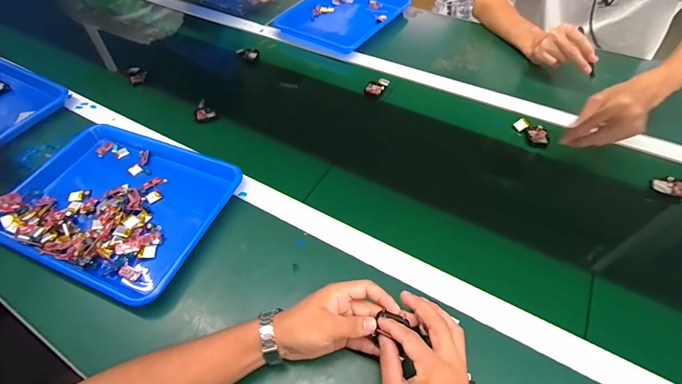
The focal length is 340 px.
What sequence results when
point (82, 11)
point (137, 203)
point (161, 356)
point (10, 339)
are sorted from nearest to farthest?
point (161, 356) → point (137, 203) → point (10, 339) → point (82, 11)

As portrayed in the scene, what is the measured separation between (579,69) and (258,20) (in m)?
0.774

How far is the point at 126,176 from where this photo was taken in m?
0.564

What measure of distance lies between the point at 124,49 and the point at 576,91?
1413 millimetres

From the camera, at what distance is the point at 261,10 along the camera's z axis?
0.934 m

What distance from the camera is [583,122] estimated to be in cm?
57.0

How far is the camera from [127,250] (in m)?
0.468

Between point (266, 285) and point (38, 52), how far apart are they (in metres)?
1.010

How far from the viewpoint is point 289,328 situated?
36.2 centimetres

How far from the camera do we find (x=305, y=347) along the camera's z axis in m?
0.358

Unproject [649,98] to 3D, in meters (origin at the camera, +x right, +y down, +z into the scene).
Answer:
(0.483, -0.147, 0.564)

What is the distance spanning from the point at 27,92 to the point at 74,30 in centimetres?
48.1

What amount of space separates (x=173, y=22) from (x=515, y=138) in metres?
1.161

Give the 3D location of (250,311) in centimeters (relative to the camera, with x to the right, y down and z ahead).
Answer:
(-11.9, 15.6, 44.4)

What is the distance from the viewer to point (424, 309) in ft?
1.177

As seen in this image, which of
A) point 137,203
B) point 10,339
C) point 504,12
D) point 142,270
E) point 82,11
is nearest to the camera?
point 142,270

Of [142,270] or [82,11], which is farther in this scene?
[82,11]

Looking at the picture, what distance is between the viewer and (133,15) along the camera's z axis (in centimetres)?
106.7

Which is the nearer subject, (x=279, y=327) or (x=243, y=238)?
(x=279, y=327)

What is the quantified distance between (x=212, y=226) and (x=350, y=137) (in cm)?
110.3

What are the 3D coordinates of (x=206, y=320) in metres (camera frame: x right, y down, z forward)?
(-0.174, 0.165, 0.434)

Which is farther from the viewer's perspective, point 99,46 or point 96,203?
point 99,46

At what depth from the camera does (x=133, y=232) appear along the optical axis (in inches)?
19.11
